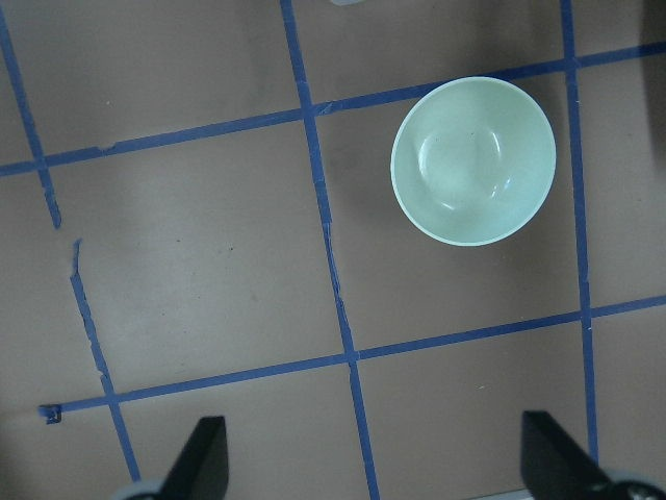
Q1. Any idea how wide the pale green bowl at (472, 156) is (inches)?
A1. 5.2 inches.

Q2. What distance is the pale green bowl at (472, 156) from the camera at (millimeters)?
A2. 443 millimeters.

